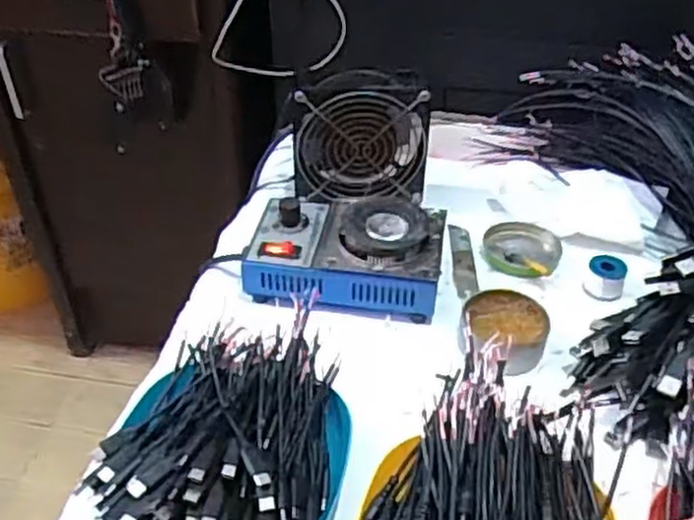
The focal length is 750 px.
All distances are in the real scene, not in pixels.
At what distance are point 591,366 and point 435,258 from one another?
0.139m

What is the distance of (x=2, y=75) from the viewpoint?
3.056 ft

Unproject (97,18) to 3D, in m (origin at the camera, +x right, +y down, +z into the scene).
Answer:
(-0.284, -0.275, 0.860)

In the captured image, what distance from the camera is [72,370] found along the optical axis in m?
1.216

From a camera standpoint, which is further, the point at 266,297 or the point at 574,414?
the point at 266,297

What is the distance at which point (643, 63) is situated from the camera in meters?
0.736

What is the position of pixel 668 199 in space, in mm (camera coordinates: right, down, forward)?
(293, -55, 685)

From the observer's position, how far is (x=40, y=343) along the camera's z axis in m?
1.271

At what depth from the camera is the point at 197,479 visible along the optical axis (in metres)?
0.400

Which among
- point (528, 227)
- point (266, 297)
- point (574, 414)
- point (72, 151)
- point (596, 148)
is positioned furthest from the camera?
point (72, 151)

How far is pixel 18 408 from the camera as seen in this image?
3.801ft

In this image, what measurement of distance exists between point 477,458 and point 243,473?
129 mm

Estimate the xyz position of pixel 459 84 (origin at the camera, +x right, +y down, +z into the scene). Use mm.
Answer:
(123, -191, 821)

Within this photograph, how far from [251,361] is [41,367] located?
34.03 inches

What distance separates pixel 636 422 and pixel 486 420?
12.5 centimetres

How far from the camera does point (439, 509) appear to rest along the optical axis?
391 mm

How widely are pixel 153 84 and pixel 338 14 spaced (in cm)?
23.7

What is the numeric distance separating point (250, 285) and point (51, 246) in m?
0.656

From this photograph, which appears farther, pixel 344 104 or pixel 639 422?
pixel 344 104

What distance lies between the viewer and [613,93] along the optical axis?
0.751 meters

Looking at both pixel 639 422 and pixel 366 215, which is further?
pixel 366 215

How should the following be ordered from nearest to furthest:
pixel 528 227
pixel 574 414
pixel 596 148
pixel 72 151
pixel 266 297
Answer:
pixel 574 414, pixel 266 297, pixel 528 227, pixel 596 148, pixel 72 151

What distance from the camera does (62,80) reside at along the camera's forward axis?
94.0 cm
